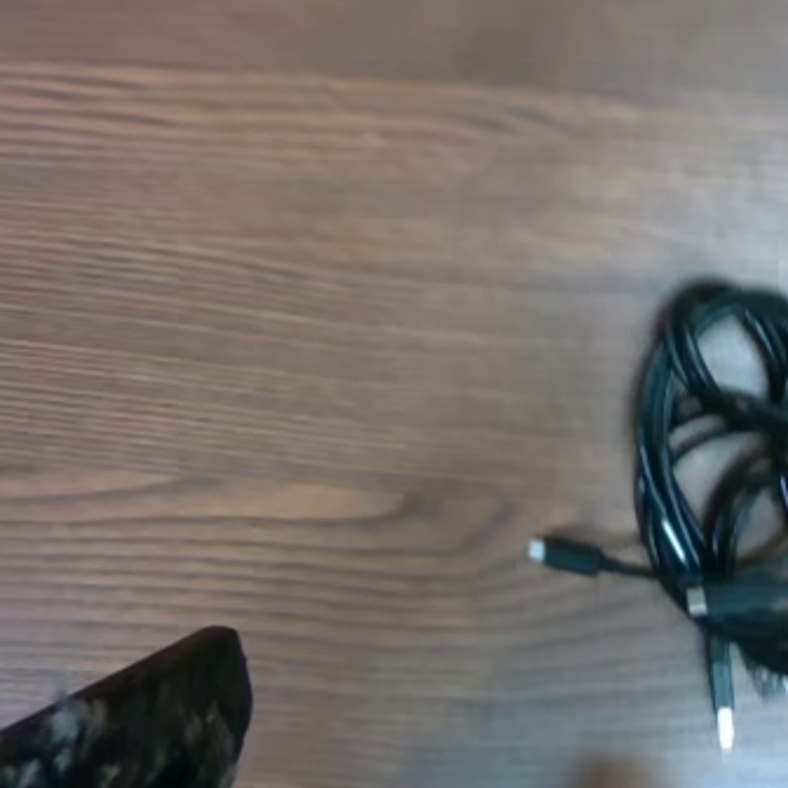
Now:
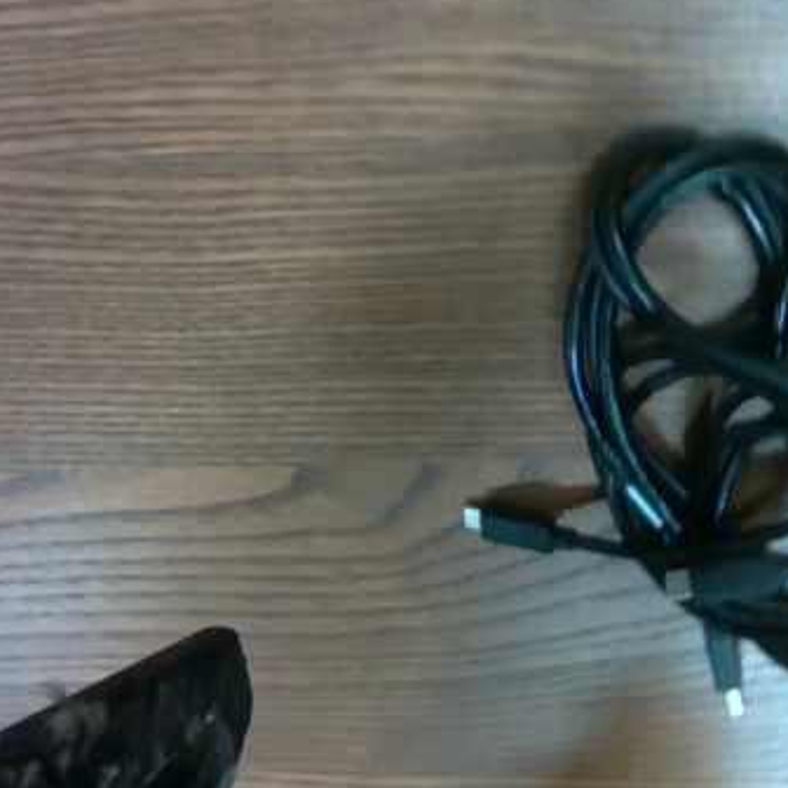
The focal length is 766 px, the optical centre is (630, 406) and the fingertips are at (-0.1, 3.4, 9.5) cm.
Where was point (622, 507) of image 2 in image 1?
[656, 539]
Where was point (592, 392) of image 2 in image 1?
[648, 447]
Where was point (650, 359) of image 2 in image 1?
[695, 419]
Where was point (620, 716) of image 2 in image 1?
[622, 748]
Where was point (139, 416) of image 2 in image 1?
[294, 440]
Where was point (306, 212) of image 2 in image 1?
[461, 308]
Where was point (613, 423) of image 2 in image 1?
[662, 466]
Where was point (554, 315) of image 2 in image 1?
[621, 398]
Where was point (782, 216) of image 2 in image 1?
[785, 341]
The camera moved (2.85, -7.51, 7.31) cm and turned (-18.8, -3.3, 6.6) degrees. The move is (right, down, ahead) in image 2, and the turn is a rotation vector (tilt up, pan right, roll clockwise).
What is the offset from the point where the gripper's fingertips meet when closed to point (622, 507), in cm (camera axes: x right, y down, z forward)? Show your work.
In image 1: (656, 539)
Lens distortion: small
Corrected for the turn = (656, 539) rotated by (18.8, 3.3, -6.6) degrees = (701, 279)
Disparity in y = 279 - 507 = -228 px
Pixels from centre = 279 - 406 = -127 px
Depth = (focal length * move down - pixels from centre * move ahead) / disparity = (766 * (-7.51) - (-127) * 7.31) / (-228) = (-5752.66 - (-928.37)) / (-228) = -4824.29 / (-228) = 21.2 cm
Right of the camera = (x - centre x) * depth / focal length = (622 - 630) * 21.2 / 766 = -0.2 cm
Down from the camera = (y - centre y) * depth / focal length = (507 - 406) * 21.2 / 766 = 2.8 cm
Offset = (right, down, depth) - fingertips = (-0.2, 2.8, 21.2) - (-0.1, 3.4, 9.5) = (-0.1, -0.6, 11.7) cm
Between the fingers? no
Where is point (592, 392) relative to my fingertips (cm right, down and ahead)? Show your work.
In image 1: (648, 447)
Lens distortion: small
Corrected for the turn = (648, 447) rotated by (18.8, 3.3, -6.6) degrees = (684, 185)
Disparity in y = 185 - 392 = -207 px
Pixels from centre = 185 - 406 = -221 px
Depth = (focal length * move down - pixels from centre * move ahead) / disparity = (766 * (-7.51) - (-221) * 7.31) / (-207) = (-5752.66 - (-1615.51)) / (-207) = -4137.15 / (-207) = 20.0 cm
Right of the camera = (x - centre x) * depth / focal length = (592 - 630) * 20.0 / 766 = -1.0 cm
Down from the camera = (y - centre y) * depth / focal length = (392 - 406) * 20.0 / 766 = -0.4 cm
Offset = (right, down, depth) - fingertips = (-1.0, -0.4, 20.0) - (-0.1, 3.4, 9.5) = (-0.9, -3.8, 10.5) cm
Between the fingers? no
